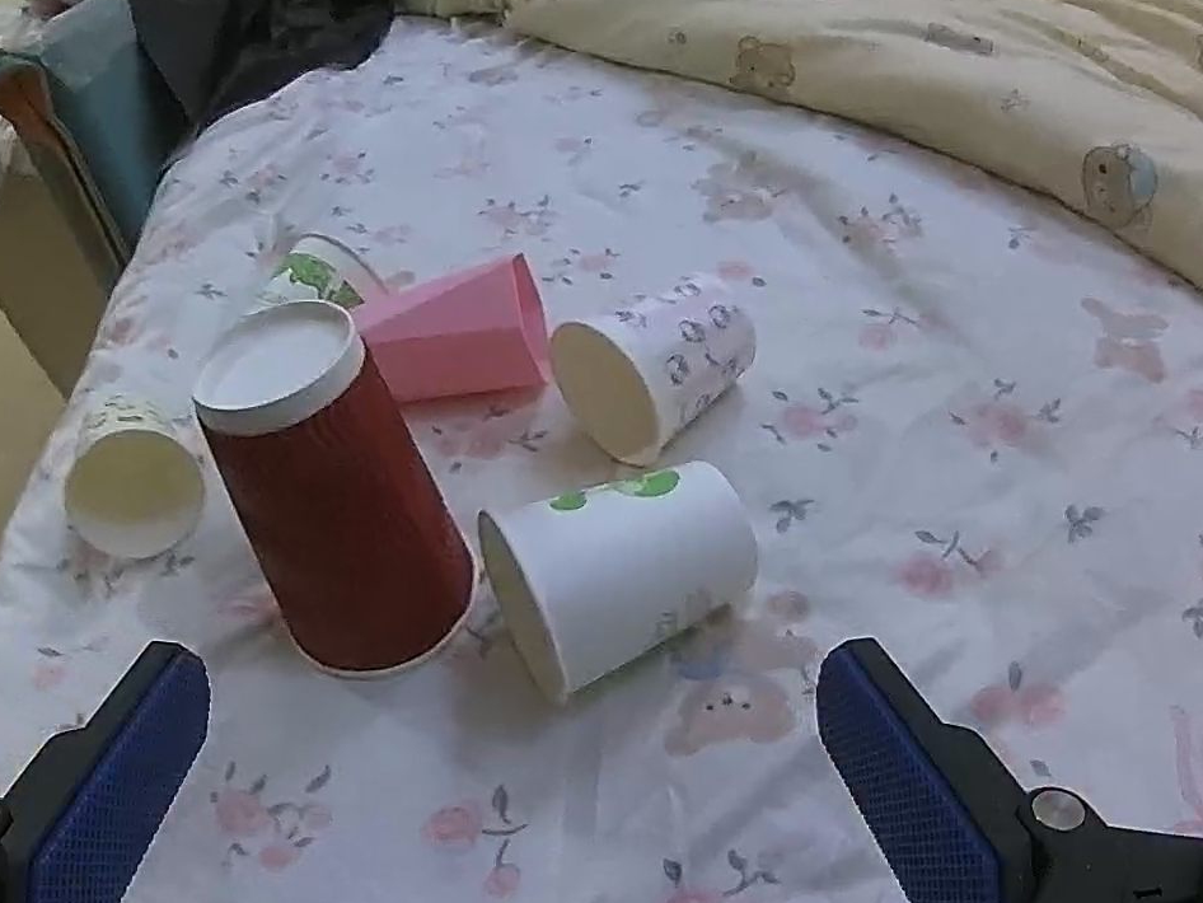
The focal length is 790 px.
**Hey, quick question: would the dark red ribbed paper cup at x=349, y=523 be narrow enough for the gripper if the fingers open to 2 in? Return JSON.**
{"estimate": false}

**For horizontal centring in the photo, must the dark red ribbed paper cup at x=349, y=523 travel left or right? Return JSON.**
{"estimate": "right"}

